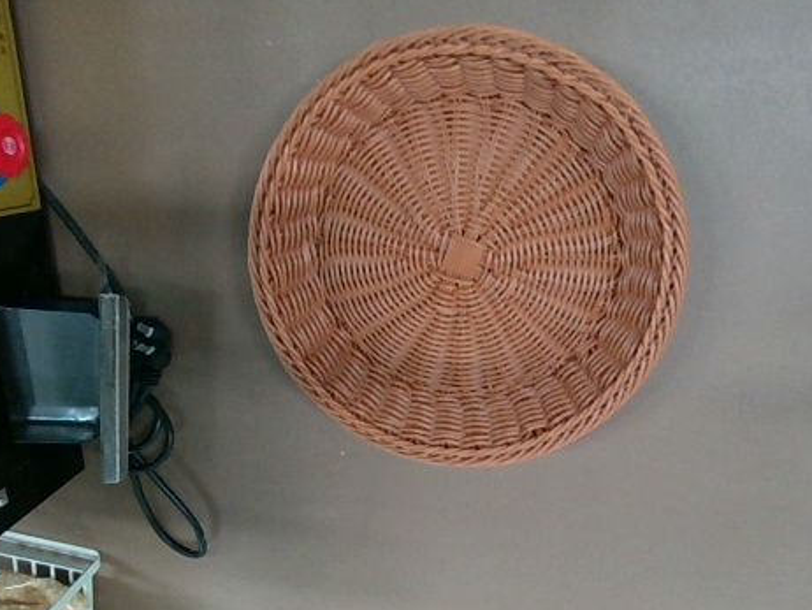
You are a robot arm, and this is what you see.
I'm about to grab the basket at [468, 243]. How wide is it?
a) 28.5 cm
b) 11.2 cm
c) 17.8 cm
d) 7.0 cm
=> a)
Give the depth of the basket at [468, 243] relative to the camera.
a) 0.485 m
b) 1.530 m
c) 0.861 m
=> a)
